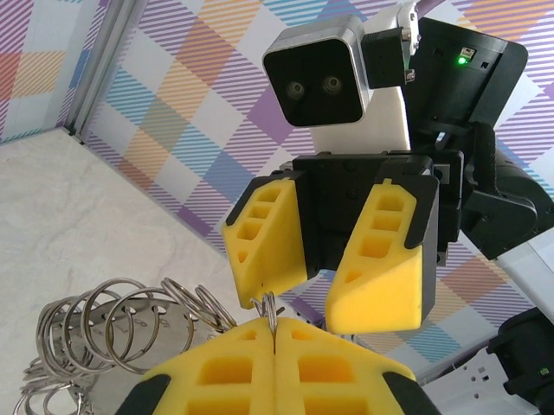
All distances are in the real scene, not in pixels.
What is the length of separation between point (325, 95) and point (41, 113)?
0.689m

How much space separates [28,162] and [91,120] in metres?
0.193

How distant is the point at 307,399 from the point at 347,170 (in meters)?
0.132

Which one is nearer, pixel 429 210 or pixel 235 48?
pixel 429 210

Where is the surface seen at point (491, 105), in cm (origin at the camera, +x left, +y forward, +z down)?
(-13.9, 21.4, -6.5)

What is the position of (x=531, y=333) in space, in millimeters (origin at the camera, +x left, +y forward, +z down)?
(-282, 365, 135)

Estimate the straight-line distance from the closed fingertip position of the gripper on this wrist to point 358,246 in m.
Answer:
0.047

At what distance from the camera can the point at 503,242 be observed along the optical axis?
239 mm

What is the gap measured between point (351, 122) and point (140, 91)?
648 millimetres

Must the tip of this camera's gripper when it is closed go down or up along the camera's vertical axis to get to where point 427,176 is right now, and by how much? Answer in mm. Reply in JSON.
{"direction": "up", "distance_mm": 48}

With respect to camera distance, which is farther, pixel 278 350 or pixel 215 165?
pixel 215 165

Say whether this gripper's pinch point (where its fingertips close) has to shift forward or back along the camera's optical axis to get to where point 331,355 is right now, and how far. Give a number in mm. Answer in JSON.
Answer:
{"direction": "back", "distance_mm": 23}

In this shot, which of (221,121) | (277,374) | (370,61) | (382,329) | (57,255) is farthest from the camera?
(221,121)

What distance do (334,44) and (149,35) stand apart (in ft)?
2.048

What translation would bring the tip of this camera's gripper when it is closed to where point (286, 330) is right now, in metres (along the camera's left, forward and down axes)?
(-0.003, -0.012, -0.006)

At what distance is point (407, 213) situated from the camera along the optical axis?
12.7 cm

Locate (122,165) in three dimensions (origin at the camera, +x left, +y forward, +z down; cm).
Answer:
(34.8, 78.7, -10.0)

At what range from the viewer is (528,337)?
1.203 ft

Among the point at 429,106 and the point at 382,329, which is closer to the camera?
the point at 382,329

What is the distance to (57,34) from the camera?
0.550 meters

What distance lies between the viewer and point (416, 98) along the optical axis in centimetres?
21.2

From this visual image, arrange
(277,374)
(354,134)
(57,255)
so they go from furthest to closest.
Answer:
(57,255) > (354,134) > (277,374)

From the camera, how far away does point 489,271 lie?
67.9 centimetres

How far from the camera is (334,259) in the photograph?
0.648 ft

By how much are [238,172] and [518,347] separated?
0.545 meters

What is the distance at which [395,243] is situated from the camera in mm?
118

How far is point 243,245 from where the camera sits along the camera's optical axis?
0.143m
